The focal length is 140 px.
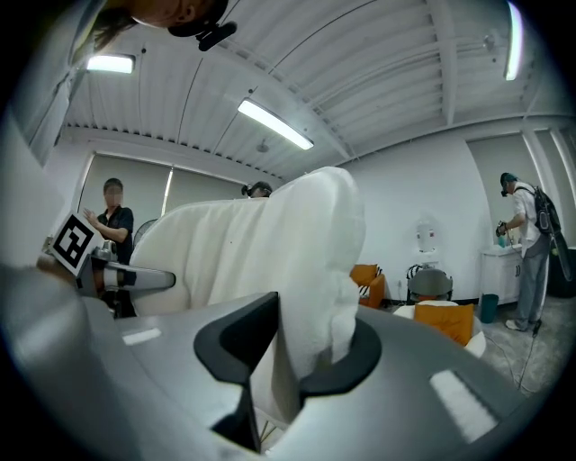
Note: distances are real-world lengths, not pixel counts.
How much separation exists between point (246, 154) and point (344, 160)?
203.5 centimetres

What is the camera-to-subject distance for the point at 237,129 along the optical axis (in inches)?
73.83

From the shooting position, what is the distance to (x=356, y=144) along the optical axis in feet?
7.397

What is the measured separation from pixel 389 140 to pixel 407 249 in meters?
1.902

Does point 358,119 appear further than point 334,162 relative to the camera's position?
No

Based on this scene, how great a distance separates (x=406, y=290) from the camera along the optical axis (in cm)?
165.8

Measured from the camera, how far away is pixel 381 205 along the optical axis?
6.926 ft

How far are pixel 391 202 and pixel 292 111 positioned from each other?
2135 millimetres

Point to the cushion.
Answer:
(271,253)

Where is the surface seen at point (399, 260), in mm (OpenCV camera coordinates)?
(1752, 546, 1819)

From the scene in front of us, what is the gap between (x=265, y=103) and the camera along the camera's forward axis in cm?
146.4

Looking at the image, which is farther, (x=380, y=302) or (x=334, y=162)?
(x=334, y=162)

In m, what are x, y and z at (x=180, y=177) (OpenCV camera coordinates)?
(-2.199, -0.979, 2.183)

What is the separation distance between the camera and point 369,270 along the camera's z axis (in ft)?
6.516

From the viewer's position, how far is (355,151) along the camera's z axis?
91.29 inches

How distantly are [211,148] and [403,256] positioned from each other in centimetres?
395.9

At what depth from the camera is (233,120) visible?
168.1 centimetres

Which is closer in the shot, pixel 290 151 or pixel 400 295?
pixel 400 295
